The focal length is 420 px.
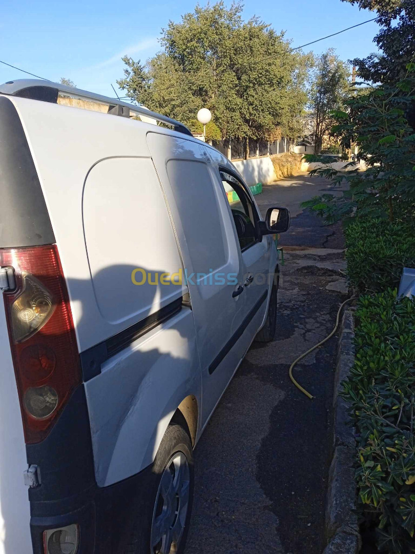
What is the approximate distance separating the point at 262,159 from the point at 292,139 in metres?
12.5

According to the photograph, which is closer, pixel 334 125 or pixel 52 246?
pixel 52 246

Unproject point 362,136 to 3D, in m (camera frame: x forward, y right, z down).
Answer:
(5.83, 2.14, -1.94)

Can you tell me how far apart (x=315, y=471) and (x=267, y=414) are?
74cm

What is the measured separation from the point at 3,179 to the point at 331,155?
5674mm

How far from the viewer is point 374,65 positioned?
15836 millimetres

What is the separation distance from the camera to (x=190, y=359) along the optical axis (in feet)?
7.03

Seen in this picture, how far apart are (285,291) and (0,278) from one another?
18.9 ft

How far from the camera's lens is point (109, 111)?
221cm

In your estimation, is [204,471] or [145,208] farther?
[204,471]

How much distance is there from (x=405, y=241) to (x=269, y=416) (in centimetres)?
268

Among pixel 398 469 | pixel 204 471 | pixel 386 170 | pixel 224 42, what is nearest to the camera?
pixel 398 469

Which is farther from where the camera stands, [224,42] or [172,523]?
[224,42]

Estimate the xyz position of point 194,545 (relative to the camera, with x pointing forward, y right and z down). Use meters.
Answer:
(2.32, -0.07, 1.47)

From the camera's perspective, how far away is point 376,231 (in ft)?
17.6

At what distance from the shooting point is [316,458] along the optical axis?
2.97m

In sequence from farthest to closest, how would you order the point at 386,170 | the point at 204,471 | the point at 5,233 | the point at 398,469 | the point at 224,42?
the point at 224,42, the point at 386,170, the point at 204,471, the point at 398,469, the point at 5,233

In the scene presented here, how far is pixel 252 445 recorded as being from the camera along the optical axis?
3.16 metres

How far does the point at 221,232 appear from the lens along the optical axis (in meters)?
2.93

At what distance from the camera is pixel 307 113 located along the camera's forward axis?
3916 cm

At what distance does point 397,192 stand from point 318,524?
13.0ft

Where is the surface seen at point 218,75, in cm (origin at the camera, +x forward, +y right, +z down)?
(2534, 66, -1209)

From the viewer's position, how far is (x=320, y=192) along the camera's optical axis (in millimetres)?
20438
